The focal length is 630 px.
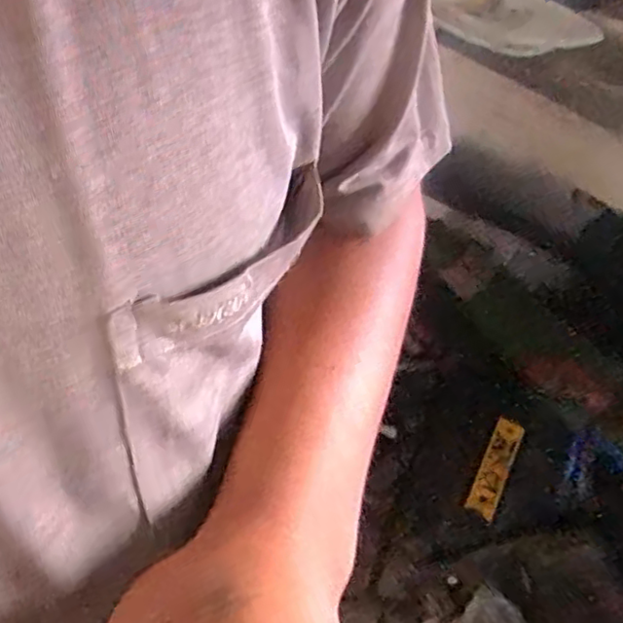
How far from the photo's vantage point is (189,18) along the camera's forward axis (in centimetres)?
15.2

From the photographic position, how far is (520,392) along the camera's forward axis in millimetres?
1417

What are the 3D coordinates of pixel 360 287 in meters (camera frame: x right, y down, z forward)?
(0.021, -0.013, 0.297)

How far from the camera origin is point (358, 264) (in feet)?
0.988

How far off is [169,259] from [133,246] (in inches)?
0.50

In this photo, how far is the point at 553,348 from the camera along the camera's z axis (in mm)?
1418

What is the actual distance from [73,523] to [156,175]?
0.354ft

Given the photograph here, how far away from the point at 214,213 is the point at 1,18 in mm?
74

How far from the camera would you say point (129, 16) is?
14.2 centimetres

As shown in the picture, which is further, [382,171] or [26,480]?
[382,171]

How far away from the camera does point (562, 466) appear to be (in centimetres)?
132.7

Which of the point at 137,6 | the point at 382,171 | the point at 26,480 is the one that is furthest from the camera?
the point at 382,171

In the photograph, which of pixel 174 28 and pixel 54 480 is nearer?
pixel 174 28

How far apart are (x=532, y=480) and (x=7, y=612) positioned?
4.201 ft

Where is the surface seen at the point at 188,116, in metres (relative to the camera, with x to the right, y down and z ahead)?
(-0.032, -0.052, 0.157)

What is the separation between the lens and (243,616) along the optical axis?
171mm

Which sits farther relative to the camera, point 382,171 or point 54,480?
point 382,171

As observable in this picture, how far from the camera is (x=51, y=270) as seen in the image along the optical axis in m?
0.147

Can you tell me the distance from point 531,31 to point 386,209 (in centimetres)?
87.3

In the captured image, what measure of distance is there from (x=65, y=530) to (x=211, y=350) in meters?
0.067

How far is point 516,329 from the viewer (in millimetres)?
1448

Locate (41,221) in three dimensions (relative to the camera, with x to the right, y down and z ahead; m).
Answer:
(-0.065, -0.022, 0.141)

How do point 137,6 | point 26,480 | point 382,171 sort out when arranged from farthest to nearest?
point 382,171 > point 26,480 > point 137,6
